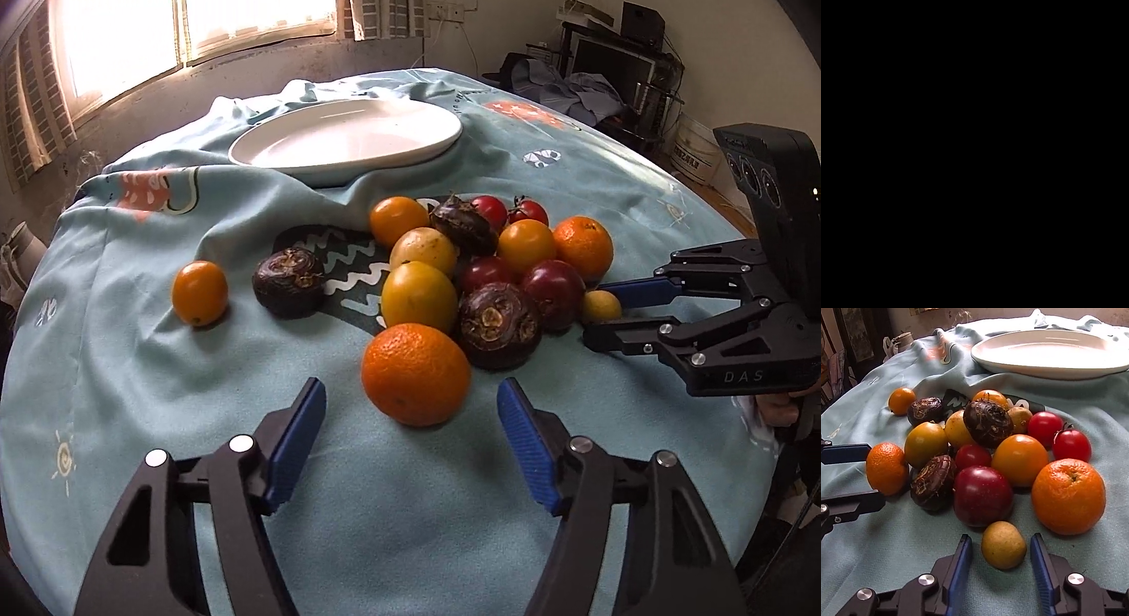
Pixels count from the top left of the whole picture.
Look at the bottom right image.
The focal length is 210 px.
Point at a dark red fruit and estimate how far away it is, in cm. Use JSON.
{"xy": [983, 496], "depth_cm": 11.9}
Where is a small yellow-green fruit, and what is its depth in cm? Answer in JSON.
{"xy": [1004, 545], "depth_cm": 10.8}
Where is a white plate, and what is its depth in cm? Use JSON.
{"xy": [1051, 369], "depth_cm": 19.3}
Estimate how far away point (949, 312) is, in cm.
96.4
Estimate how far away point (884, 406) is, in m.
0.28
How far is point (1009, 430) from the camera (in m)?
0.16
